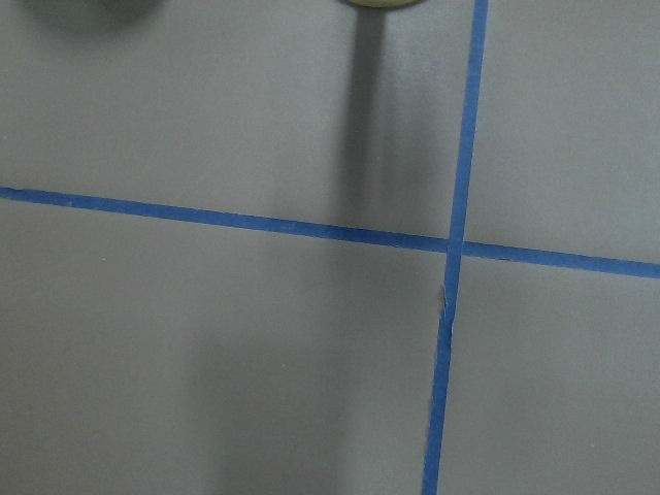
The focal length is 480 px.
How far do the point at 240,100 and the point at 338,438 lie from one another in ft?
0.840

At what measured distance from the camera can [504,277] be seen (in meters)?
0.334

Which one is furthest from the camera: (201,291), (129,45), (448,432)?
(129,45)

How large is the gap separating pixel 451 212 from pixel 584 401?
0.156 metres

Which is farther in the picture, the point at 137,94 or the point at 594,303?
the point at 137,94

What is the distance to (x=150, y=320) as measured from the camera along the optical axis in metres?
0.346

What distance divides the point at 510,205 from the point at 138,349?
0.286 m

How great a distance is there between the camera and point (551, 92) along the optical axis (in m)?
0.346

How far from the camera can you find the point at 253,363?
0.338m

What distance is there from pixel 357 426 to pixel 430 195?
0.559 feet

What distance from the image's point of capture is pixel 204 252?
1.147 ft

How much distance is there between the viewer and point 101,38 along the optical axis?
37.4 cm

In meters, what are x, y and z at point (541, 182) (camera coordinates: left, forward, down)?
(-0.150, 0.339, -0.046)

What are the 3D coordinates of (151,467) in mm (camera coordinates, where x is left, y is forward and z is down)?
(126, 334, 156)

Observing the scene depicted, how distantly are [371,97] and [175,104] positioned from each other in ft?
0.489

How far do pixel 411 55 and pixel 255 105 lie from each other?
12.3 cm

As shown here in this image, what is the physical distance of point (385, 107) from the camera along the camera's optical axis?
0.353 metres

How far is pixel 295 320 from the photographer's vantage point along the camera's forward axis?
340 mm

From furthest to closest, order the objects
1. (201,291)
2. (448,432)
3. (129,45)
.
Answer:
(129,45)
(201,291)
(448,432)

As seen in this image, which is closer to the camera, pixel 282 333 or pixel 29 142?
pixel 282 333

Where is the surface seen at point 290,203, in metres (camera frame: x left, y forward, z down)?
(0.030, 0.350, -0.031)

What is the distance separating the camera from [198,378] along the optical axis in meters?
0.339

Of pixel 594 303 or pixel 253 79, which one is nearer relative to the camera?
pixel 594 303
